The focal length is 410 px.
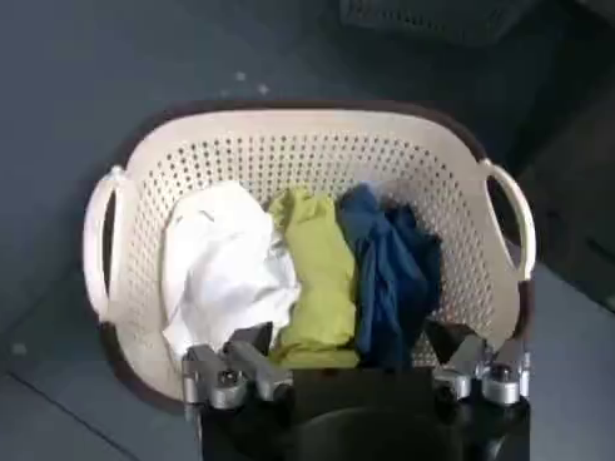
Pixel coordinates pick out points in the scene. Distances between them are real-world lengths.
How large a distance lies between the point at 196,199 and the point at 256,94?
237 millimetres

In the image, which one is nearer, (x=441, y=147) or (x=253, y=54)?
(x=441, y=147)

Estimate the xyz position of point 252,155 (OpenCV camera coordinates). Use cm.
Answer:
(-4.6, -6.3, 35.5)

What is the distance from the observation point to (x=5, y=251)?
0.427 meters

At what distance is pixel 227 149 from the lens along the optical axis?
0.346 meters

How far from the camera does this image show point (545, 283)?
0.449 metres

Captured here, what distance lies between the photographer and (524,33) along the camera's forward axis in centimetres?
64.6

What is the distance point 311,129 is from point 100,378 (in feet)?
0.943

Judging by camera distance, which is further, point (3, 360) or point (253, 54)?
point (253, 54)

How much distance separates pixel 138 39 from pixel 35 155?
0.215 metres

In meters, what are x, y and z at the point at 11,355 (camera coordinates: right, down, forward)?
(-0.264, 0.112, 0.383)

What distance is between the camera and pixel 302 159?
0.361 meters

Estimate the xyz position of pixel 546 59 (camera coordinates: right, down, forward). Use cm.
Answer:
(37.5, -26.8, 62.2)

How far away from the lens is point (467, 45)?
62.1 centimetres

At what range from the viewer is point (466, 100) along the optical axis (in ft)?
1.866

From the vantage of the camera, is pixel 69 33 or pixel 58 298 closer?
pixel 58 298

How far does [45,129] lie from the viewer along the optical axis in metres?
0.498

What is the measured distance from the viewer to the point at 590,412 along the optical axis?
15.35 inches

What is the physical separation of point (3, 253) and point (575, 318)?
1.968 ft

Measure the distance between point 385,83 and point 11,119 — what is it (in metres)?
0.466

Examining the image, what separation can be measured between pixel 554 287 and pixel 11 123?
652 mm
